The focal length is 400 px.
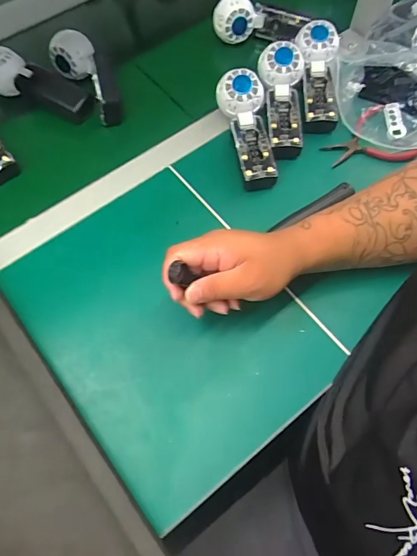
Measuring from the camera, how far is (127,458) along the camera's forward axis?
394 mm

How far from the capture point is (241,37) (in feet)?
2.10

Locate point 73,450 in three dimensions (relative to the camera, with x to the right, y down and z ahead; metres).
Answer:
(-0.130, 0.166, 0.380)

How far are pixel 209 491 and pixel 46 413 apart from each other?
7.18 inches

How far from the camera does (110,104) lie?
556mm

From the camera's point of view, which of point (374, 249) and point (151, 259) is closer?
point (374, 249)

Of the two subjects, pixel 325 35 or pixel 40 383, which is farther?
pixel 325 35

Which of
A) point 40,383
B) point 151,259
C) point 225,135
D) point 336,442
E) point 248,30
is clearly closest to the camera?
point 336,442

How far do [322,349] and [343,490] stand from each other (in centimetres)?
15.3

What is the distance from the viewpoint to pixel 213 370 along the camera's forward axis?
43.4 centimetres

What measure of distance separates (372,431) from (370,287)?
0.610 ft

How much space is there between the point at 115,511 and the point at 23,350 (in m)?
0.19

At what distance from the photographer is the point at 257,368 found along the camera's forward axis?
1.423ft

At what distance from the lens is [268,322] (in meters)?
0.45

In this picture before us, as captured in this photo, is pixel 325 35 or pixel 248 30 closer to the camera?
pixel 325 35

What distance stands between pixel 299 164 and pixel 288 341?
0.25 meters

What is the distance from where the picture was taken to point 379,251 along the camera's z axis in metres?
0.43

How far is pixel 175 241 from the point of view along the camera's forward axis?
1.653 feet

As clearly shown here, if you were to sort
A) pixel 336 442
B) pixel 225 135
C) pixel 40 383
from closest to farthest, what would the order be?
pixel 336 442
pixel 40 383
pixel 225 135

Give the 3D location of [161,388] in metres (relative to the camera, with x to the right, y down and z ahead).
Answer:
(-0.051, 0.119, 0.427)

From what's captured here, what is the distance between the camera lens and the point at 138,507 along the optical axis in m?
0.37

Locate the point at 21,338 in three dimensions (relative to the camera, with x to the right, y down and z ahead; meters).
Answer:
(-0.204, 0.066, 0.432)

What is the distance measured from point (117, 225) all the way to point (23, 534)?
339 millimetres
